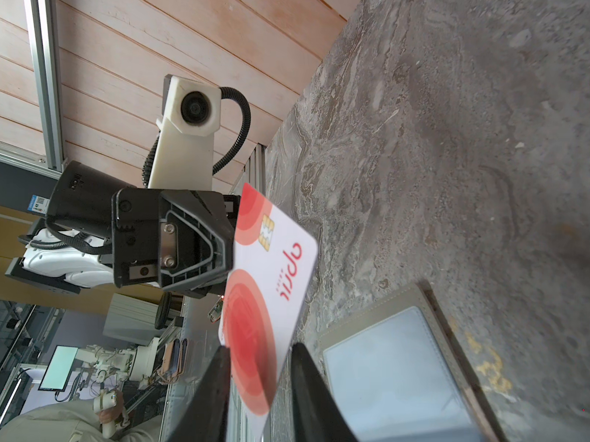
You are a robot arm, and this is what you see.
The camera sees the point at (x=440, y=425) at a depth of 14.7 cm.
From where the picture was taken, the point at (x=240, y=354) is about 10.8 cm away.
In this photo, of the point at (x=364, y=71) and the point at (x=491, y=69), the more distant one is the point at (x=364, y=71).
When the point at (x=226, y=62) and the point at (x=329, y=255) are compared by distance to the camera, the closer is the point at (x=329, y=255).
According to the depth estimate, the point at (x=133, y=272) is 16.2 cm from the camera.
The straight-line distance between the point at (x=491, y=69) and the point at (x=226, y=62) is 41.8 cm.
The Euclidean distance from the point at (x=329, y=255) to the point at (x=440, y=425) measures 14.7 cm.
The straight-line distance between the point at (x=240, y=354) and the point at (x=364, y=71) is 32.0 cm.
